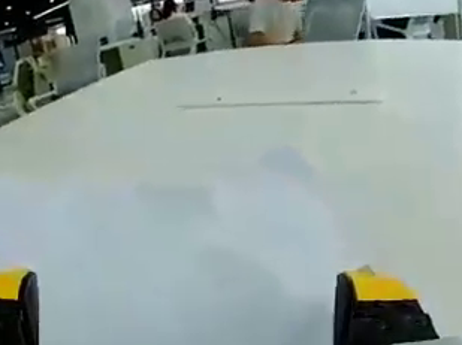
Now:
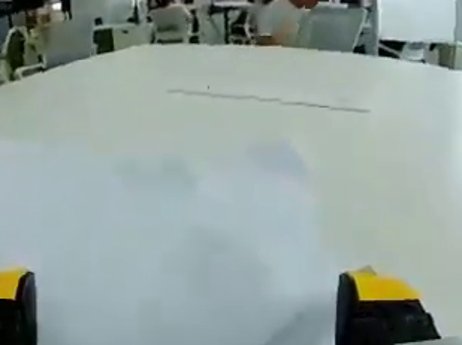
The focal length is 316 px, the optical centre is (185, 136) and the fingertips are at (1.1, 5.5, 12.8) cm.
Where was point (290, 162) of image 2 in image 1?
[303, 166]
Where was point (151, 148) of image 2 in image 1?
[165, 171]
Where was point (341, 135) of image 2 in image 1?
[353, 130]
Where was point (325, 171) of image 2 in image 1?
[338, 171]
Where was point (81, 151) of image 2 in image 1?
[97, 182]
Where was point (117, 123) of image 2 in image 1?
[130, 148]
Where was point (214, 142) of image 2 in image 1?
[226, 156]
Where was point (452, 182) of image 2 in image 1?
out of view
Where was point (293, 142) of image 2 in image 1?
[302, 144]
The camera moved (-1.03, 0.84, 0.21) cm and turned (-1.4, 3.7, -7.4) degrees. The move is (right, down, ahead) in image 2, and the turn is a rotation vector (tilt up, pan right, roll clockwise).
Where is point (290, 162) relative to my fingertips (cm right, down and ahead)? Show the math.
Same point in image 1: (303, 166)
Lens distortion: small
With the camera's turn undone = (303, 166) rotated by (1.4, -3.7, 7.4) degrees = (276, 171)
Disparity in x = 276 − 290 = -14 px
Pixels from centre = 276 − 185 = 91 px
Depth = (focal length × move right − pixels from centre × move ahead) ÷ disparity = (316 × (-1.03) − 91 × 0.21) ÷ (-14) = (-325.48 − 19.11) ÷ (-14) = -344.59 ÷ (-14) = 24.6 cm
Right of the camera ≈ 8.5 cm
Down from the camera ≈ 2.1 cm
Offset = (right, down, depth) − fingertips = (8.5, 2.1, 24.6) − (1.1, 5.5, 12.8) = (7.4, -3.4, 11.8) cm
Between the fingers? no
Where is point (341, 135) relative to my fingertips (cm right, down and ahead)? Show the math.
Same point in image 1: (353, 130)
Lens distortion: too large to triangulate
Estimated depth ≈ 29.4 cm
Right of the camera ≈ 15.9 cm
Down from the camera ≈ -0.1 cm
Offset = (right, down, depth) − fingertips = (15.9, -0.1, 29.4) − (1.1, 5.5, 12.8) = (14.8, -5.6, 16.6) cm
Between the fingers? no
